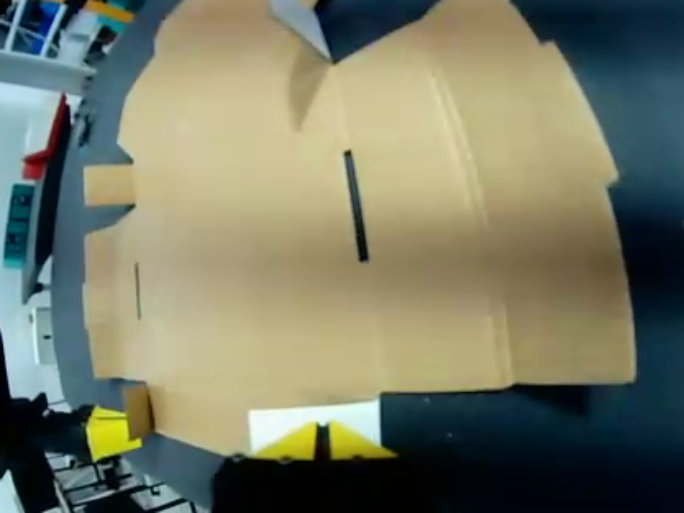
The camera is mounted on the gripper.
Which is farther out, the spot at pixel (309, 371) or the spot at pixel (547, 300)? spot at pixel (309, 371)
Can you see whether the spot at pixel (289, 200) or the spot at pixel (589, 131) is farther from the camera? spot at pixel (289, 200)
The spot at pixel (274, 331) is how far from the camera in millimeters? 140
